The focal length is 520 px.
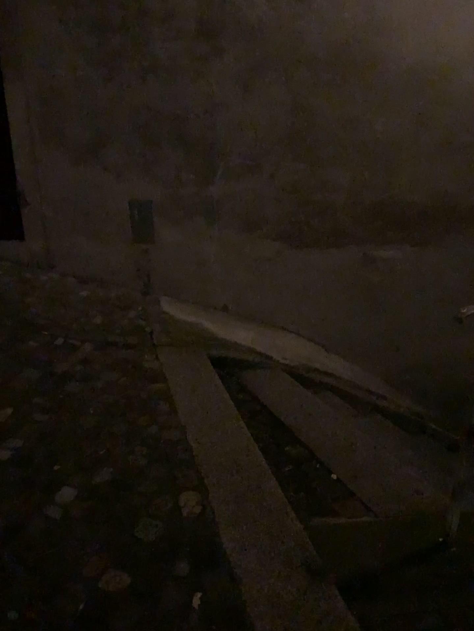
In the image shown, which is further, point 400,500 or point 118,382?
point 118,382

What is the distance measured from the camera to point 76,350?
2881 mm

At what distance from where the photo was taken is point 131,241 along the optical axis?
3.68m

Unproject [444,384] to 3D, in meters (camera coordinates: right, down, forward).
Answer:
(1.48, 0.54, 3.72)

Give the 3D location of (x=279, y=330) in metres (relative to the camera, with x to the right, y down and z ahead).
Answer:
(0.31, 0.16, 3.75)

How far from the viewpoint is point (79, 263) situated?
3.75m

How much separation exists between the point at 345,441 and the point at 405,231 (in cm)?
156

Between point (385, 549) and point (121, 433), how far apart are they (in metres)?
1.12

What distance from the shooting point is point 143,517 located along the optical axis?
1739 mm

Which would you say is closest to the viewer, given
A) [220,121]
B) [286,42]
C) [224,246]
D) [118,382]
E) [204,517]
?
[204,517]

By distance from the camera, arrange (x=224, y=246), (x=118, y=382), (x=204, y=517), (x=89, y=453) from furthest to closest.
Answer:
(x=224, y=246), (x=118, y=382), (x=89, y=453), (x=204, y=517)

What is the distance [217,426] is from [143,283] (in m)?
1.67

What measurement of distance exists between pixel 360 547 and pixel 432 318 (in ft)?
7.00

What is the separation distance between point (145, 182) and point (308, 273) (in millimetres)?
1260

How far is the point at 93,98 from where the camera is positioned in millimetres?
3359

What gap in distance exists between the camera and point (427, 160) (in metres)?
3.21

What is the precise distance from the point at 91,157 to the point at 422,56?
7.00 ft

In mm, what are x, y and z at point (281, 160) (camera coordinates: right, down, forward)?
(289, -944, 3336)

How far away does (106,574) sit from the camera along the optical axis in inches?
59.1

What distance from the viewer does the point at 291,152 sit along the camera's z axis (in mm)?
3309

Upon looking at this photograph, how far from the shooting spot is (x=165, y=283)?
376 centimetres

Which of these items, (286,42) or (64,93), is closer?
(286,42)

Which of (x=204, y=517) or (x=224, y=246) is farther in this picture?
(x=224, y=246)
